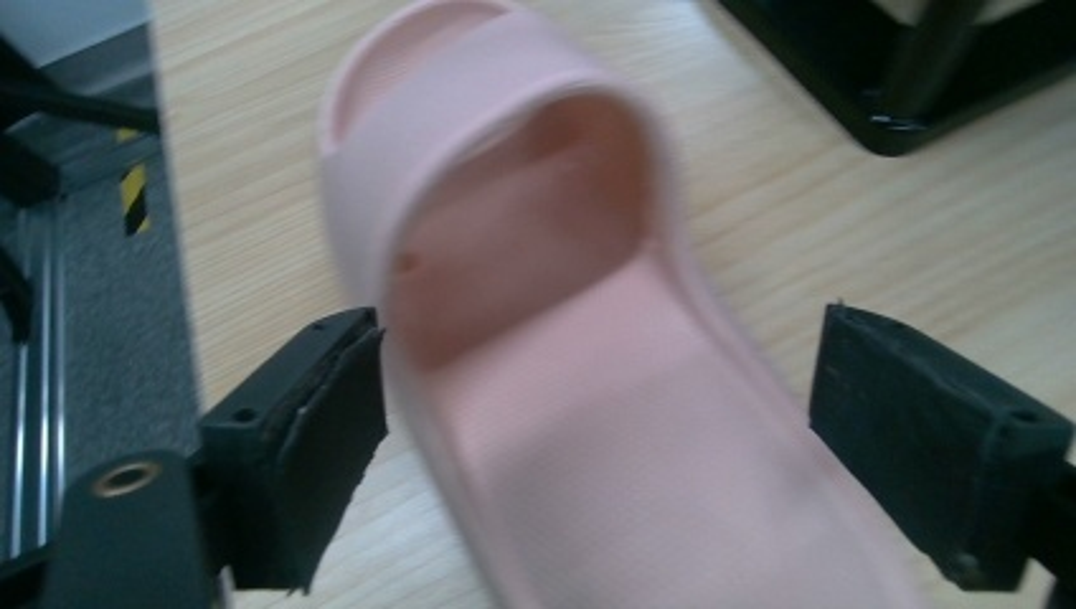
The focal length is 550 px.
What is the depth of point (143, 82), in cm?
118.1
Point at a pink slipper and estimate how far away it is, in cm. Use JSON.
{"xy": [648, 491], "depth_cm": 15.1}
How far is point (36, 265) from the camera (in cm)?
103.2
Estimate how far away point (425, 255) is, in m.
0.18
